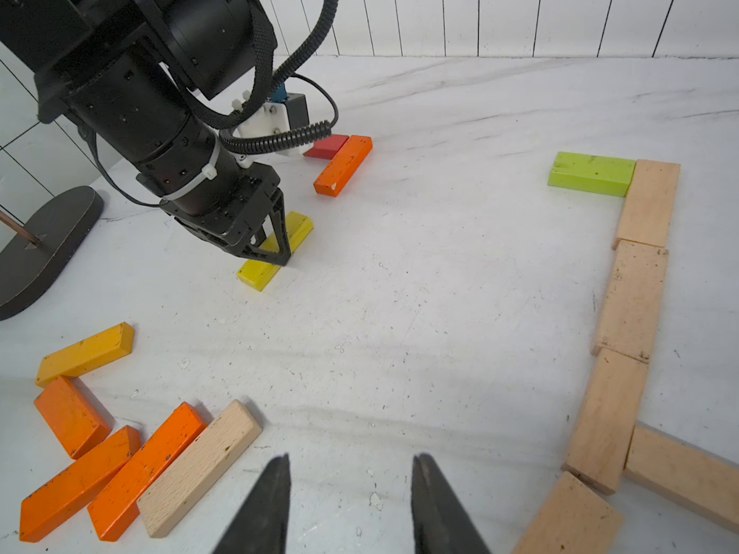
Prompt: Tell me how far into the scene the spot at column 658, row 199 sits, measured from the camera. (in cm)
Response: Depth: 28.8 centimetres.

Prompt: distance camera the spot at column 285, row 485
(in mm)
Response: That's 87 millimetres.

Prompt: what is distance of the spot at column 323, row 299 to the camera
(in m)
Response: Estimated at 0.322 metres.

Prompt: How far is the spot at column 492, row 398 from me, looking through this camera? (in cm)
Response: It's 24.4 centimetres away.

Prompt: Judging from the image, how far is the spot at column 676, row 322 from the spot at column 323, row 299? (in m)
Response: My estimate is 0.256 metres.

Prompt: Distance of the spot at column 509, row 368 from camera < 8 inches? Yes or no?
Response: no

